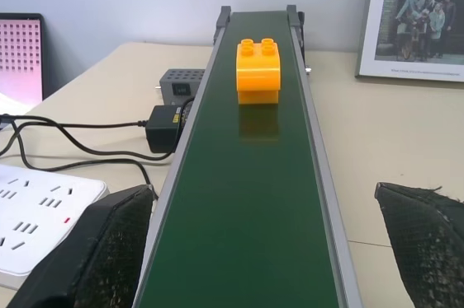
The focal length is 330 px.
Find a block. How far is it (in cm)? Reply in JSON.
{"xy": [258, 71], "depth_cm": 23.8}
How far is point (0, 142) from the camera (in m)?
0.368
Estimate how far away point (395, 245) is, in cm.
9.0
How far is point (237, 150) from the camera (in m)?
0.213
